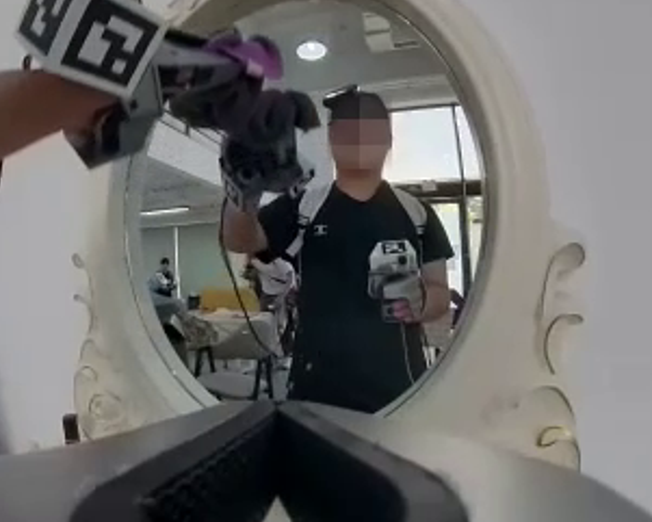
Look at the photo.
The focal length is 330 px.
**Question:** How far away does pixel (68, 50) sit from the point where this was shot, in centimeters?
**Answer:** 13.9cm.

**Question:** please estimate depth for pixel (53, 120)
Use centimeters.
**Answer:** 20.1cm.

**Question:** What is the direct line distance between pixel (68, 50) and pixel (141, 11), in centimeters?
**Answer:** 5.3cm.

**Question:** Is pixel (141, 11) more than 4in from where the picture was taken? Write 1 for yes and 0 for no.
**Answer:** 1

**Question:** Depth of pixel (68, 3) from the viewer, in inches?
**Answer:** 4.9in.

